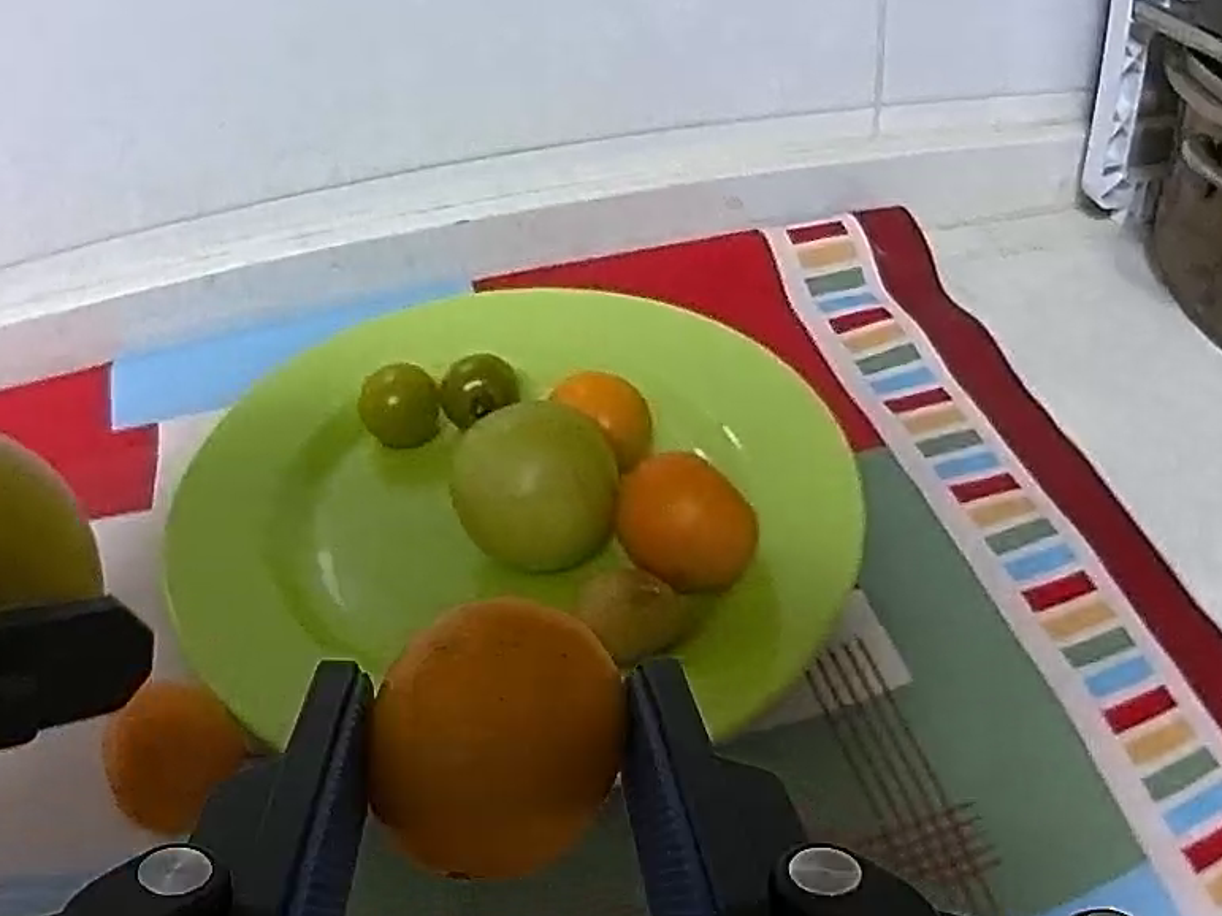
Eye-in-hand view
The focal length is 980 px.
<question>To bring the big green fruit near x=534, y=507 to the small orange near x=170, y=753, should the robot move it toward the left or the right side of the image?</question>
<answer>left</answer>
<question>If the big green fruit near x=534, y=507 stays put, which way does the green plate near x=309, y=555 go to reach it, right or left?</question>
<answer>right</answer>
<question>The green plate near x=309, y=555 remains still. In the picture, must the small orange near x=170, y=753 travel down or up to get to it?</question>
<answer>up</answer>
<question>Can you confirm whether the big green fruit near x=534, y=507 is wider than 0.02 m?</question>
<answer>yep</answer>
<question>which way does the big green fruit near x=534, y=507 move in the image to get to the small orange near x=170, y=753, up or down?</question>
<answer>down</answer>
